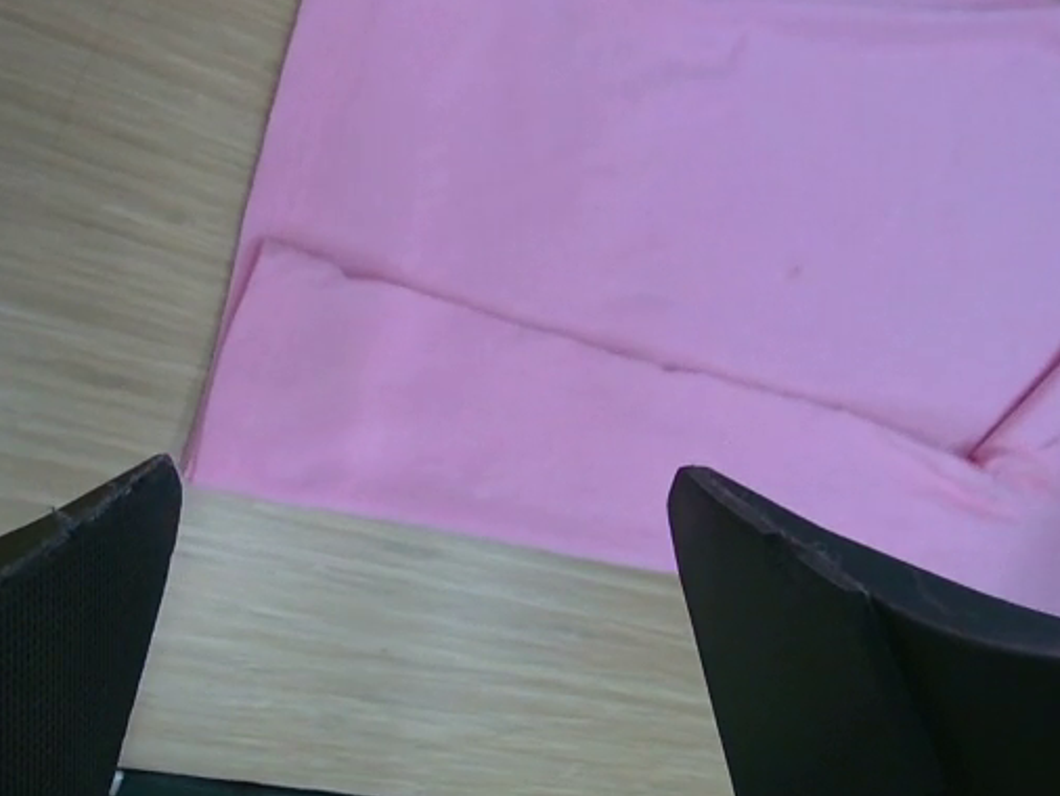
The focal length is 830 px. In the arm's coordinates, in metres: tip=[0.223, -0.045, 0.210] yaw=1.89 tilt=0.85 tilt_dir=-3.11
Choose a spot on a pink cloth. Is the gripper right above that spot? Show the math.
Pink cloth: pixel (660, 168)
Going straight down, the gripper lands at: (288, 383)
Error right in the image ≈ 0.171 m
Error up in the image ≈ 0.095 m
Image right, in the arm's axes = (cos(yaw), sin(yaw)) = (cos(1.89), sin(1.89)) = (-0.314, 0.949)
Image up, in the arm's axes = (-sin(yaw), cos(yaw)) = (-0.949, -0.314)
Move = error right * image right + error up * image up = 0.171 * (-0.314, 0.949) + 0.095 * (-0.949, -0.314) = (-0.144, 0.132) m
New position = tip + move = (0.223, -0.045) + (-0.144, 0.132) = (0.079, 0.087) m
Distance to move = sqrt((-0.144)^2 + 0.132^2) = 0.195 m
Lined up (within 0.02 m)? 0.195 >= 0.02, so no
